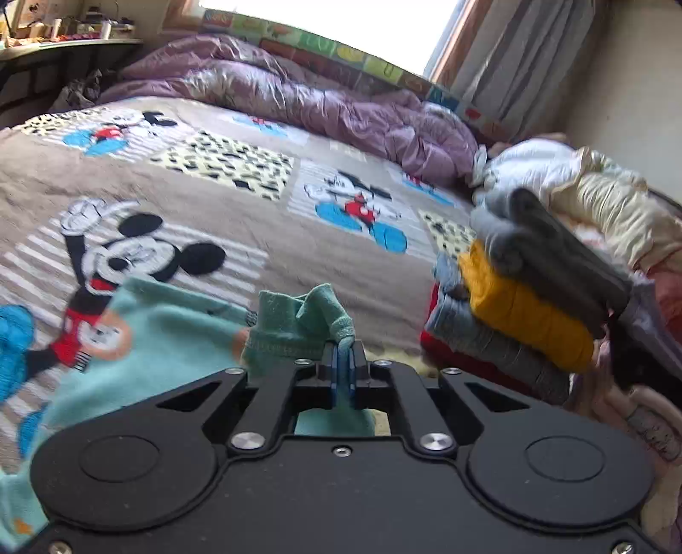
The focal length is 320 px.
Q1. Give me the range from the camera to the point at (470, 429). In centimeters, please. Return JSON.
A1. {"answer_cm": 6.9}

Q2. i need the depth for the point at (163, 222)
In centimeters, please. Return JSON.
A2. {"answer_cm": 35.9}

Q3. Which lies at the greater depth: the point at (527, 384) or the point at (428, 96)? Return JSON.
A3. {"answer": "point at (428, 96)"}

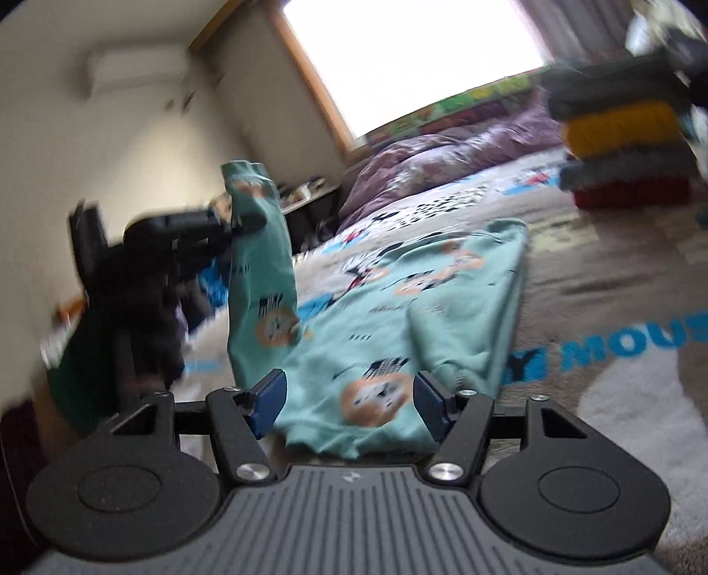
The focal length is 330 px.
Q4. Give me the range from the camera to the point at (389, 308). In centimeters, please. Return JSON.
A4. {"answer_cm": 37.4}

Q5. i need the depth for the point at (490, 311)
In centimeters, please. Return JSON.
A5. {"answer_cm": 24.2}

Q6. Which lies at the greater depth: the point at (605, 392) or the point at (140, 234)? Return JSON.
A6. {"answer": "point at (140, 234)"}

